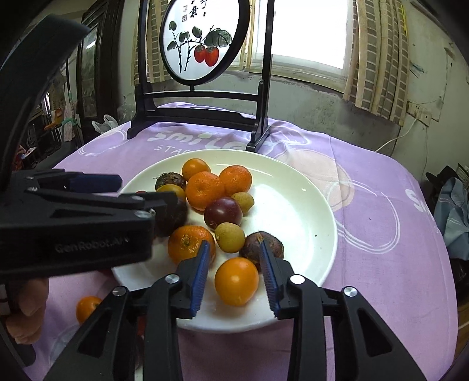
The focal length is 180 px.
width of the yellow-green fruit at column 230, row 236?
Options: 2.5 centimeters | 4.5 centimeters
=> 2.5 centimeters
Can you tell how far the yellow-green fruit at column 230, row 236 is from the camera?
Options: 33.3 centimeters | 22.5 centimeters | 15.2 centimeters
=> 15.2 centimeters
